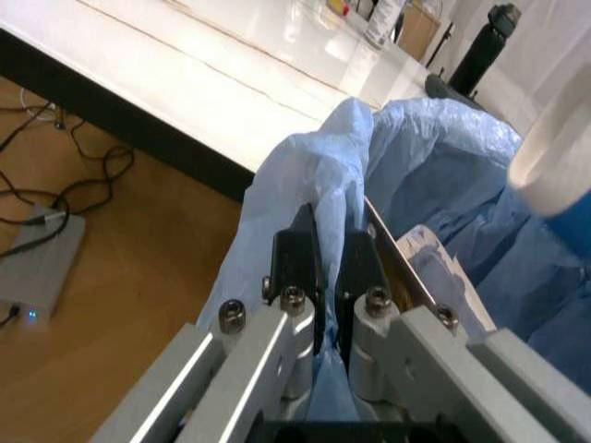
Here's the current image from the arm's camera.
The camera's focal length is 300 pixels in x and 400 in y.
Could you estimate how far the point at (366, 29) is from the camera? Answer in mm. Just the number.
798

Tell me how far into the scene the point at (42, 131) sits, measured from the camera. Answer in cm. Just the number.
109

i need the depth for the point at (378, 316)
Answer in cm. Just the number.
9

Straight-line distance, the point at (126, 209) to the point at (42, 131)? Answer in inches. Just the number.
15

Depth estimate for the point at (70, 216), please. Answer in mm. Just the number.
945

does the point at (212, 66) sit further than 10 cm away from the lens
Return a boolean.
True

